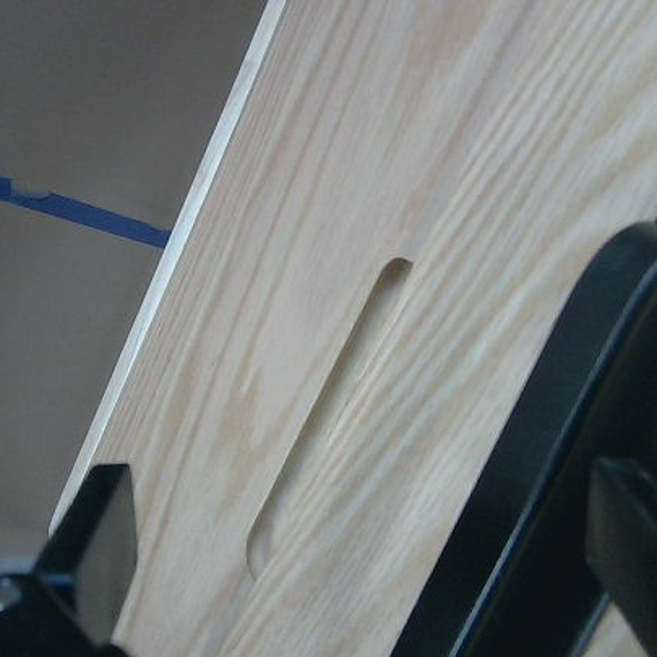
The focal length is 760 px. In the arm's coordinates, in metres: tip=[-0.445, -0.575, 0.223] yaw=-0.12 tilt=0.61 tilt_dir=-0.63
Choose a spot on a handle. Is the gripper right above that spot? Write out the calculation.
Handle: pixel (591, 429)
Spot straight below the gripper: (68, 179)
Error right in the image ≈ 0.033 m
Error up in the image ≈ 0.019 m (measured in the arm's xy plane; from this camera angle, the point appears below the landing spot)
Image right, in the arm's axes = (cos(yaw), sin(yaw)) = (cos(-0.12), sin(-0.12)) = (0.993, -0.120)
Image up, in the arm's axes = (-sin(yaw), cos(yaw)) = (0.120, 0.993)
Move = error right * image right + error up * image up = 0.033 * (0.993, -0.120) + 0.019 * (0.120, 0.993) = (0.035, 0.015) m
Goal = tip + move = (-0.445, -0.575) + (0.035, 0.015) = (-0.410, -0.560) m
Length of the move = sqrt(0.035^2 + 0.015^2) = 0.038 m
Lined up (within 0.02 m)? 0.038 >= 0.02, so no
